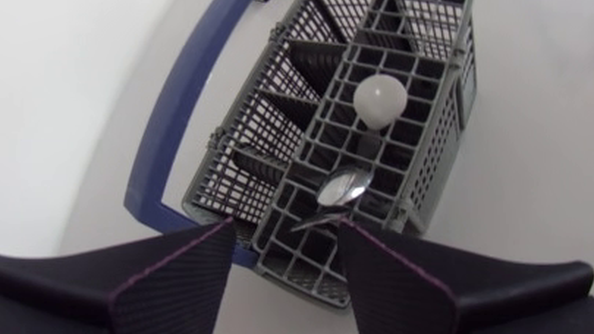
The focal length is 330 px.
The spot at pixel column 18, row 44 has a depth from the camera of 42 cm.
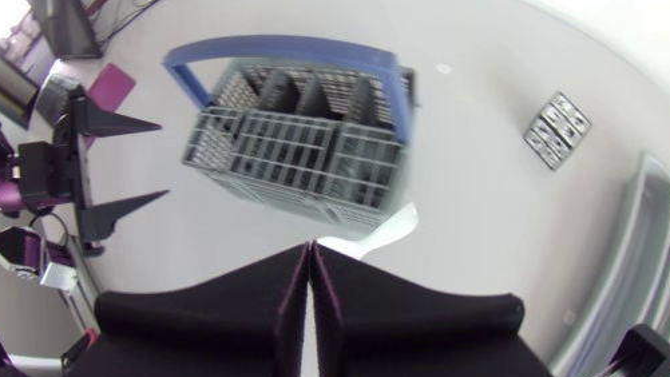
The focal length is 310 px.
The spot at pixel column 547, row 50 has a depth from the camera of 38 cm.
